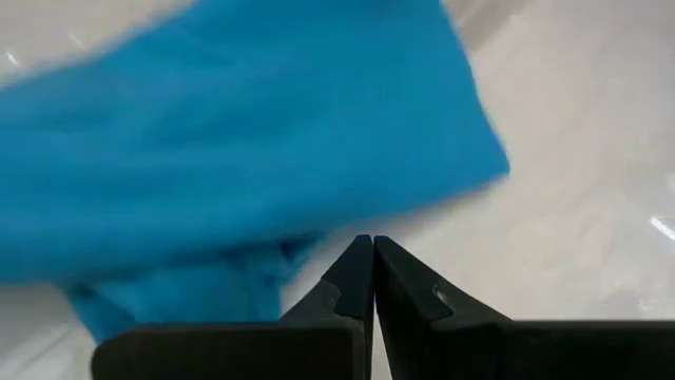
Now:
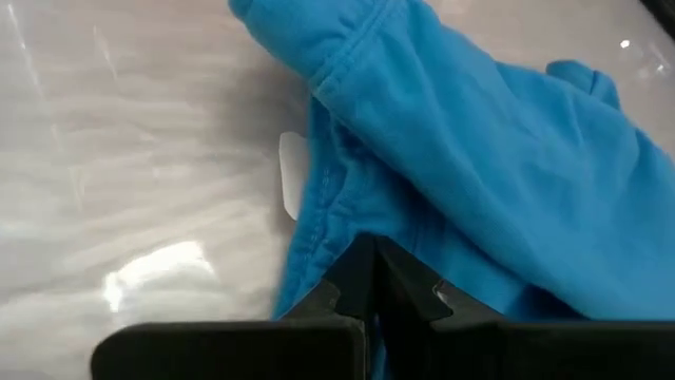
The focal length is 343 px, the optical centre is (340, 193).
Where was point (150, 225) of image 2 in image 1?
out of view
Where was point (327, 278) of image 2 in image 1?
on the gripper
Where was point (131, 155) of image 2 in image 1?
out of view
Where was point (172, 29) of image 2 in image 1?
out of view
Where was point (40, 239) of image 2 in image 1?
out of view
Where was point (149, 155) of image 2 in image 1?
out of view
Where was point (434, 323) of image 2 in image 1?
on the gripper
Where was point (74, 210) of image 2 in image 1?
out of view
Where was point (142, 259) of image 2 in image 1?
out of view
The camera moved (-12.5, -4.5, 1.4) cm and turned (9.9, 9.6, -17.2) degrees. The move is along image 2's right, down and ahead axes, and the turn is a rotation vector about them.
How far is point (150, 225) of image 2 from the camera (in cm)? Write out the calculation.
Match in image 1: out of view, so can't triangulate
Depth by eye ≈ 10.0 cm
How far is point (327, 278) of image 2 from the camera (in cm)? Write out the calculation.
Match in image 1: it moves with the camera, so can't triangulate
Depth by eye ≈ 7.6 cm
